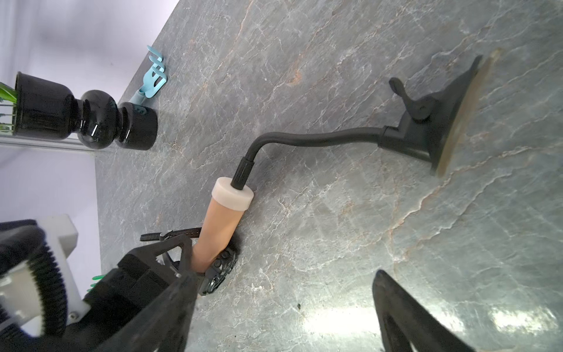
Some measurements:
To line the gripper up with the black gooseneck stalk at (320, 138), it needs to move 1.4 inches to the right.
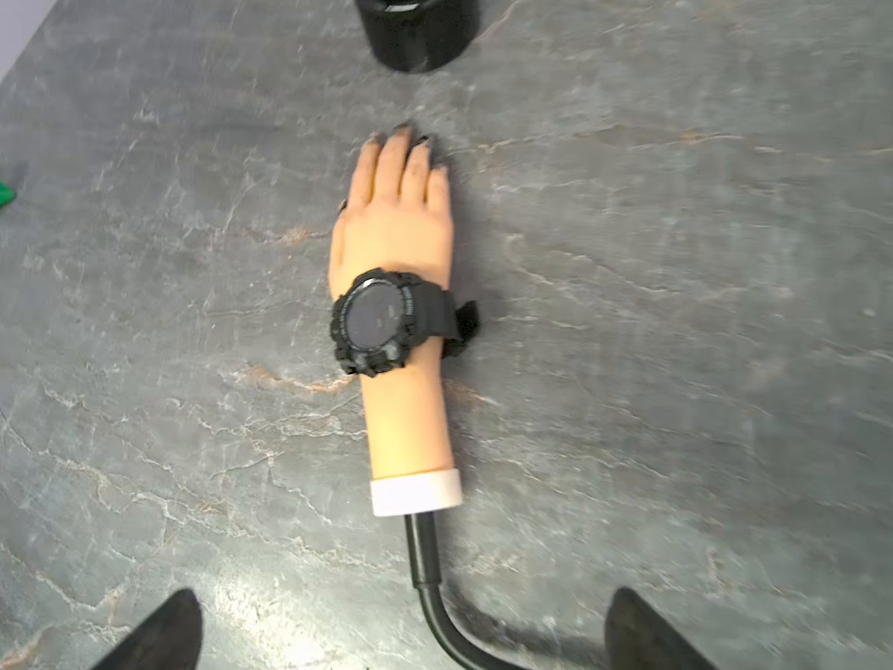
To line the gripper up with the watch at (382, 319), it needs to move 0.4 inches to the left.
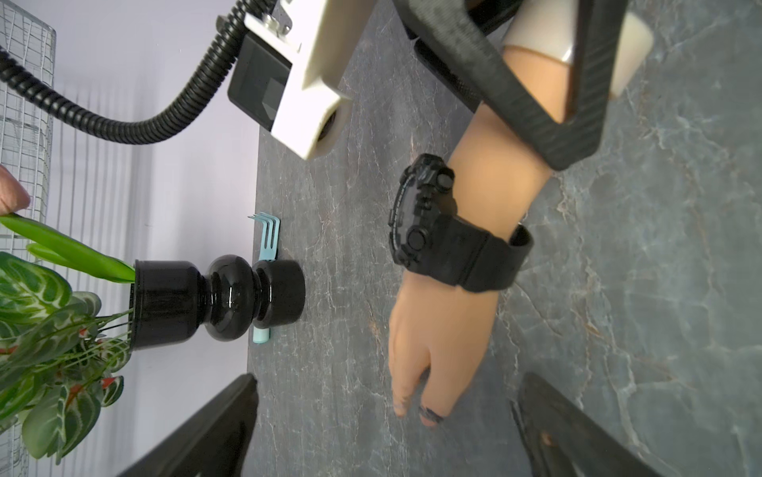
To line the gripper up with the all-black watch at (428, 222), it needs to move 0.7 inches to the right.
